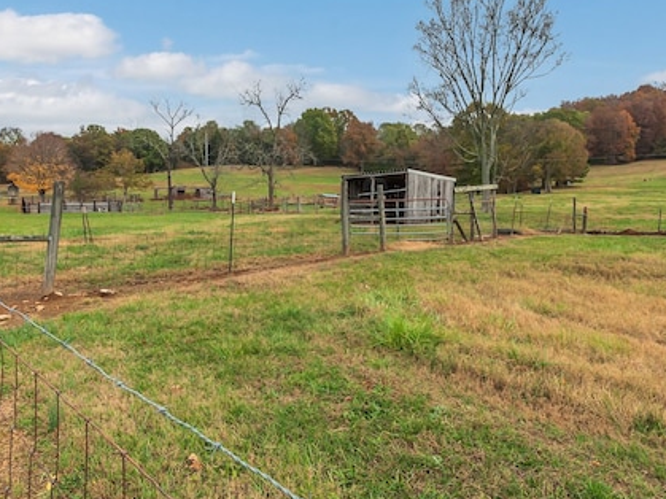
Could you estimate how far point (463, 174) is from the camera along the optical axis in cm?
6011

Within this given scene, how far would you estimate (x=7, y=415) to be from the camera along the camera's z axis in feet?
15.0

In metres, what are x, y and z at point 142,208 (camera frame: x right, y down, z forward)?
(-18.32, -3.94, 52.37)

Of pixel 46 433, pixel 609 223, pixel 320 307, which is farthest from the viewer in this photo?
pixel 609 223

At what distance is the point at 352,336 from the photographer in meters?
6.37

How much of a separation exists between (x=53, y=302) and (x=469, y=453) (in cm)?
745

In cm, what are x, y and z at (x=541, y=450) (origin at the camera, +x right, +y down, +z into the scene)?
(143, 137, 382)

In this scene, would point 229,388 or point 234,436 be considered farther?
point 229,388

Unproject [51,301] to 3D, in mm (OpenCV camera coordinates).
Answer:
(-4580, 830, 8978)

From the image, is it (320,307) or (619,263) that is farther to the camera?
(619,263)

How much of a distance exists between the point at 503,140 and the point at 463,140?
17.7 ft

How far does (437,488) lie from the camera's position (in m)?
3.46

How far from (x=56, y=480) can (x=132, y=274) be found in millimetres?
8603

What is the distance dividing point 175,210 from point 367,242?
121ft

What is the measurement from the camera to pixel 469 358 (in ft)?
17.9

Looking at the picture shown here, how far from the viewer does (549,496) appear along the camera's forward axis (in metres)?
3.35

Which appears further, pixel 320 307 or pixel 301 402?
pixel 320 307

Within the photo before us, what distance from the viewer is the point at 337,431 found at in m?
4.14

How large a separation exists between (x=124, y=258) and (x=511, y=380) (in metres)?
11.6

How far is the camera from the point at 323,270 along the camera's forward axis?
11.3m

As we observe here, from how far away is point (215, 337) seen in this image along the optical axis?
6458 millimetres

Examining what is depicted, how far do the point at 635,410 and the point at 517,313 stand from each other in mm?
3079

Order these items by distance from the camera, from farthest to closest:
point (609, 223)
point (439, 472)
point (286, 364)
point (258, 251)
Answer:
point (609, 223)
point (258, 251)
point (286, 364)
point (439, 472)
